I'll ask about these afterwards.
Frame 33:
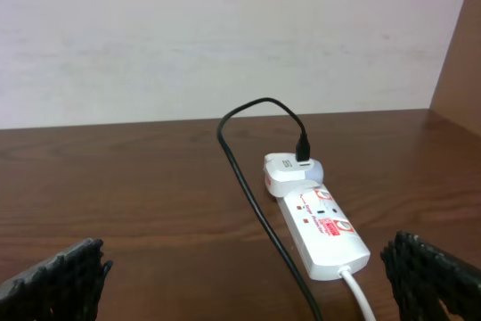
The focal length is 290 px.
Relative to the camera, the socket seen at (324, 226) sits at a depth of 0.31m.
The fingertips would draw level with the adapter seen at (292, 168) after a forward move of 0.26m.
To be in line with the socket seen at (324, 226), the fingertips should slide 0.09m to the right.
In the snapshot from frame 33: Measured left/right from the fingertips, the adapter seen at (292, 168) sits 0.07m to the right.
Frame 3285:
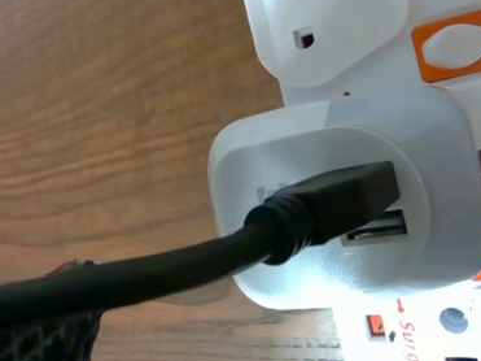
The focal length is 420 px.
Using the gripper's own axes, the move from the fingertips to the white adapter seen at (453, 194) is 0.03m to the right, 0.03m up and 0.00m back.
